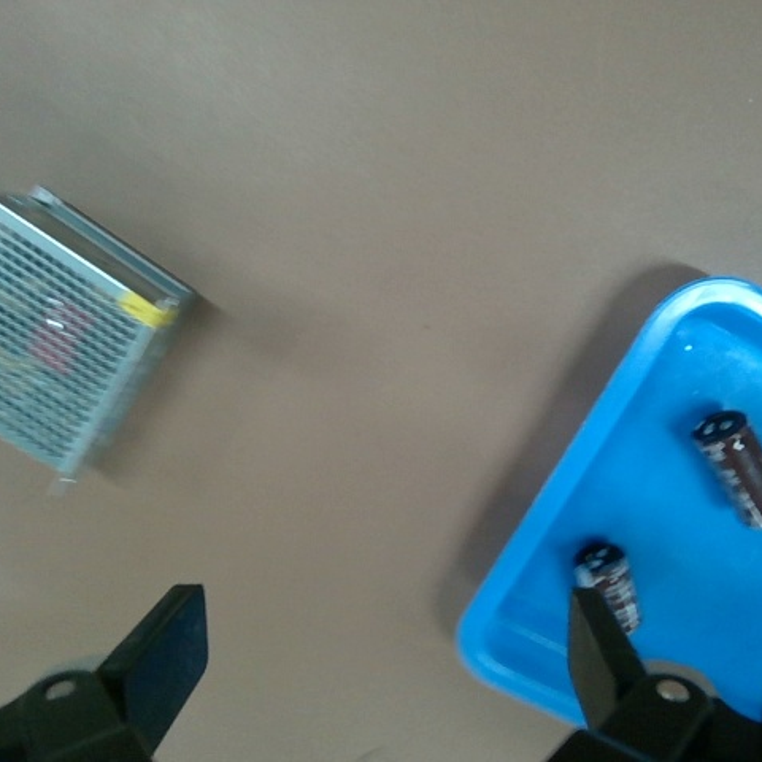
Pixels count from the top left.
Question: Sweeping across the picture rightward, which of the dark brown capacitor located at (726, 437) or the electrolytic capacitor located at (602, 564) gets touched first?
Answer: The electrolytic capacitor.

Question: Which direction, left or right as seen by the camera, moves the dark brown capacitor located at (726, 437) horizontally farther from the electrolytic capacitor located at (602, 564)?
Answer: Right.

